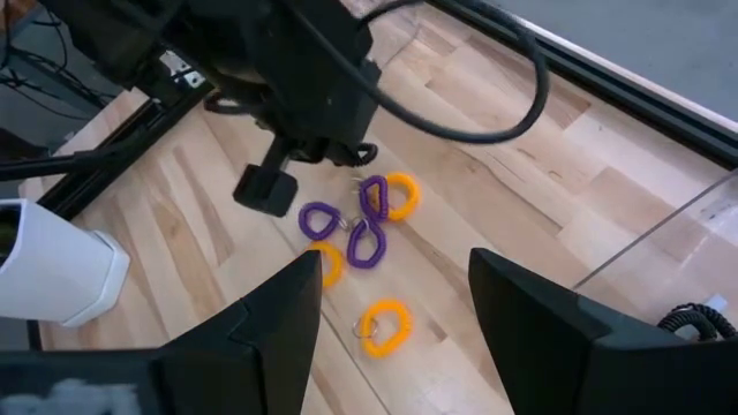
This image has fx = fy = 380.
Question: how much up/down does the arm need to go, in the gripper's frame, to face the orange keychain at (388,306) straight on
No need to be exact. Use a full sentence.
Answer: For the arm to point straight at the orange keychain at (388,306), its up/down shift in the gripper's own frame is 17 cm down.

Question: what is distance of the orange keychain at (388,306) to the camera
No need to be exact. Use a full sentence.
Answer: The orange keychain at (388,306) is at a depth of 37 cm.

